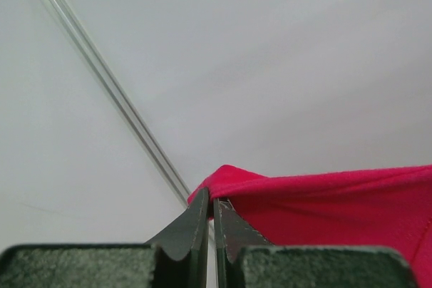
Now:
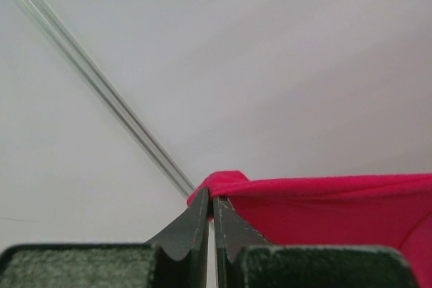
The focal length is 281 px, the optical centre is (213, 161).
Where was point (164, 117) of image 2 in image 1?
[173, 129]
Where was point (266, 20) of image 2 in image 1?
[273, 49]
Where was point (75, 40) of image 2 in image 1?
[100, 53]
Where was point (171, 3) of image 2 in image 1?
[191, 28]
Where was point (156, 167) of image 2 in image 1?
[161, 175]
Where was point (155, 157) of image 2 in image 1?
[161, 166]
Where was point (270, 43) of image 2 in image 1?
[276, 68]
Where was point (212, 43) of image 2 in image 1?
[225, 65]
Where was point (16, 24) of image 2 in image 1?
[51, 35]
